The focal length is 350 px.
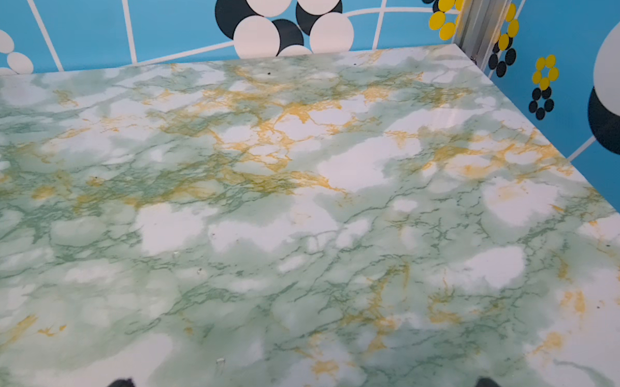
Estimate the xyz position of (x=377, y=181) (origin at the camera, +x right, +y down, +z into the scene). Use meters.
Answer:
(0.050, -0.008, 0.262)

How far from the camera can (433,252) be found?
0.726ft

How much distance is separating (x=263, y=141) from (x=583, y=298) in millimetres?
232

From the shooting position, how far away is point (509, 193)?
0.262m

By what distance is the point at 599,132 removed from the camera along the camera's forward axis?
323 millimetres

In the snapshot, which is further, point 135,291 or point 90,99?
point 90,99

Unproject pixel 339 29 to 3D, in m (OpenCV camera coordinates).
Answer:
(0.034, -0.185, 0.428)

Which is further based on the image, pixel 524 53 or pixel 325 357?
pixel 524 53

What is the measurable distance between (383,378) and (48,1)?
0.440 meters

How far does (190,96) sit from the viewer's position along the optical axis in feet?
1.079

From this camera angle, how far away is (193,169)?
260mm

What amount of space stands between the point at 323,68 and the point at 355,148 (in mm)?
132

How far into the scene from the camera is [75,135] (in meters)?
0.281

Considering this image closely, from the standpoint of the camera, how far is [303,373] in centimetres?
16.8

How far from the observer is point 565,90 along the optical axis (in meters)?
0.355

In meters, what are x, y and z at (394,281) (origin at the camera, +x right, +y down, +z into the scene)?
(0.050, 0.048, 0.206)

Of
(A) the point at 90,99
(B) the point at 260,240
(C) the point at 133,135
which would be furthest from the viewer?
(A) the point at 90,99

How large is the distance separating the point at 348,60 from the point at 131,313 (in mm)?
323

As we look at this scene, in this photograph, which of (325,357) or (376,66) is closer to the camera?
(325,357)

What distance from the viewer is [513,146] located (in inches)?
11.87

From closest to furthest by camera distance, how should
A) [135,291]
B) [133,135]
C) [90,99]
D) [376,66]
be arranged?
[135,291] < [133,135] < [90,99] < [376,66]

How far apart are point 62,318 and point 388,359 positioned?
0.567 feet

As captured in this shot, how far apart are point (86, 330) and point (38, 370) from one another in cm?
2.5
